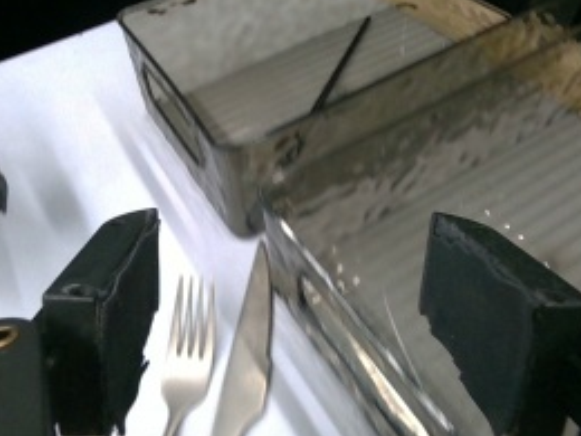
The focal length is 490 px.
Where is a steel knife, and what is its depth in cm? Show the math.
Location: (242, 403)
Edges: (231, 357), (268, 365)
Size in the image = √((268 - 231)² + (365 - 357)²) = 38 px
Real size ≈ 1.9 cm
Depth = focal length · real size / size in the image = 490 · 1.9 / 38 = 24.5 cm
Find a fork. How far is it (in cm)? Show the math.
Location: (188, 358)
Edges: (163, 376), (209, 383)
Size in the image = √((209 - 163)² + (383 - 376)²) = 47 px
Real size ≈ 2.4 cm
Depth = focal length · real size / size in the image = 490 · 2.4 / 47 = 25.0 cm
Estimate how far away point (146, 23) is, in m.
0.330
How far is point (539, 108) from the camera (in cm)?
30.0
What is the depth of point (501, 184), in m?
0.293
